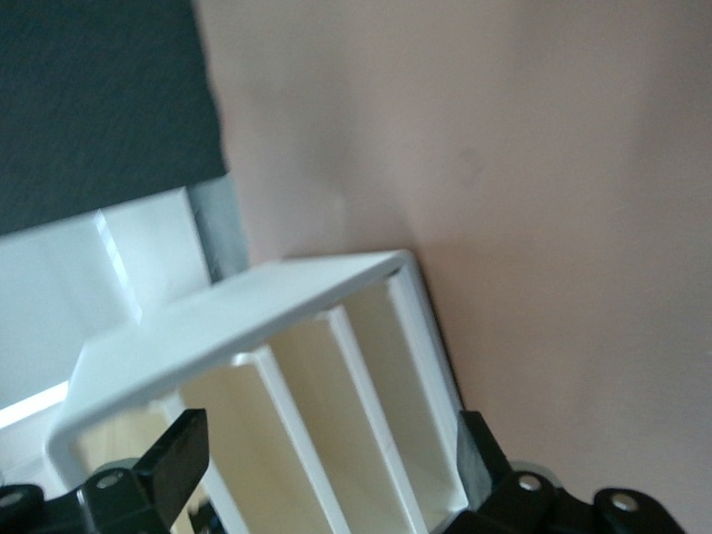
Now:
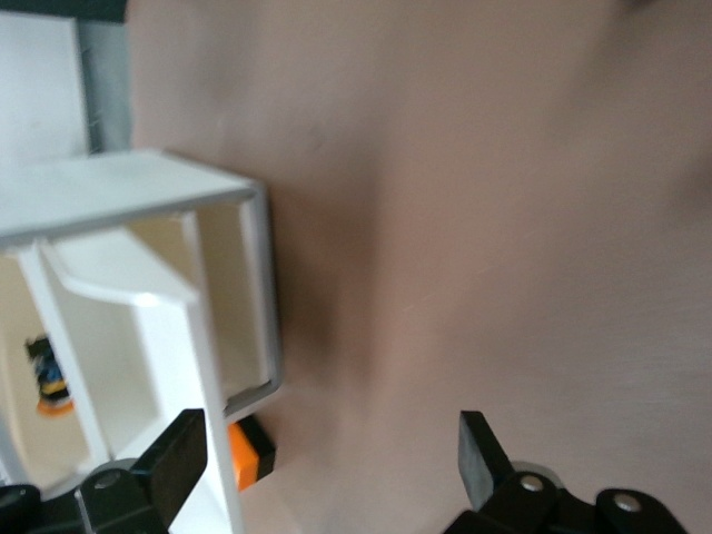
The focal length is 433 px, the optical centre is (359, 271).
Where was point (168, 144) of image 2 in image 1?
[286, 249]
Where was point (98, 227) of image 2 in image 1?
[240, 351]
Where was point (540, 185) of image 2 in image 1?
out of view
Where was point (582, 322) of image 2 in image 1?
out of view
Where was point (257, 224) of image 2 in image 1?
[413, 299]
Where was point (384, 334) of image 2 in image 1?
[672, 403]
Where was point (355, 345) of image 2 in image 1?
[613, 429]
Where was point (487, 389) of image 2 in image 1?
out of view
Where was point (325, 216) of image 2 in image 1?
[511, 258]
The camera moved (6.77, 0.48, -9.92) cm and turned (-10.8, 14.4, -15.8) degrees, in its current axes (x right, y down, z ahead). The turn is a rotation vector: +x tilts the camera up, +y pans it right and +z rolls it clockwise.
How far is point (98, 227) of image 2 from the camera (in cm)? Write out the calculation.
Match in image 1: (240, 351)
Lens distortion: small
With the camera's turn undone = (240, 351) rotated by (10.8, -14.4, 15.8) degrees = (106, 218)
Disparity in y = 218 − 227 = -9 px, too small to triangulate
Estimated depth ≈ 37.9 cm
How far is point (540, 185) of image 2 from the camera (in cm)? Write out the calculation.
Match in image 1: out of view, so can't triangulate
Estimated depth ≈ 24.4 cm
